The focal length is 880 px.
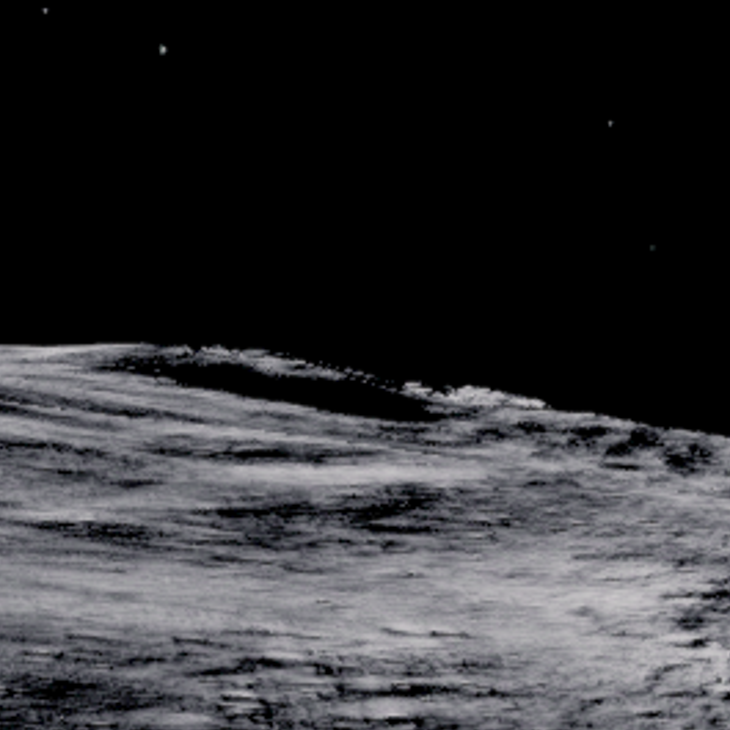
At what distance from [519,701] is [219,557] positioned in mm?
13193

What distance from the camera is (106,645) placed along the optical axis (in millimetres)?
17026

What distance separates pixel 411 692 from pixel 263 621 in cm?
510

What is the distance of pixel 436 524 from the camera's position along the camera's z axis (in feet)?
134

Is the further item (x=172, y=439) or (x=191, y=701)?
(x=172, y=439)

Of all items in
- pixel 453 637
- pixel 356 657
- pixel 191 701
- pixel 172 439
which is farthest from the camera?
pixel 172 439

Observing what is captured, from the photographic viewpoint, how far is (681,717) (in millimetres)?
17036

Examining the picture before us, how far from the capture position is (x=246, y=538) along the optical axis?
1295 inches

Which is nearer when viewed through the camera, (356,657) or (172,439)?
(356,657)

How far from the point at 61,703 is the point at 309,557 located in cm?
1705

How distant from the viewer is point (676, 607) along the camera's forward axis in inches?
1155

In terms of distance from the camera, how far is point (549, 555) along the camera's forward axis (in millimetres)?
37393

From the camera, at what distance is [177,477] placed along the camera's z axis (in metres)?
44.5

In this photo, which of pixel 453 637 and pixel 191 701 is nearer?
pixel 191 701

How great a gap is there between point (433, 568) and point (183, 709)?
722 inches

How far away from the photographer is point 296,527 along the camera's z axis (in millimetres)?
36477

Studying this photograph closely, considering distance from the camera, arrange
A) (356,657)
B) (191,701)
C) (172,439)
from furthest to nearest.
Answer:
(172,439) → (356,657) → (191,701)

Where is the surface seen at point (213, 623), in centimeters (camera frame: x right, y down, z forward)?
(-312, 575, 1974)

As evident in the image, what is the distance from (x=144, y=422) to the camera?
7296 cm

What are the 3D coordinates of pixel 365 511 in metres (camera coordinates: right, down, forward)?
(0.21, 7.15, 41.96)

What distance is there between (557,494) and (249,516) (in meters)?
25.0

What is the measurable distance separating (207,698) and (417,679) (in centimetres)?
455

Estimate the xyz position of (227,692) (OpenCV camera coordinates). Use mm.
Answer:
(-2251, 5704, 15395)
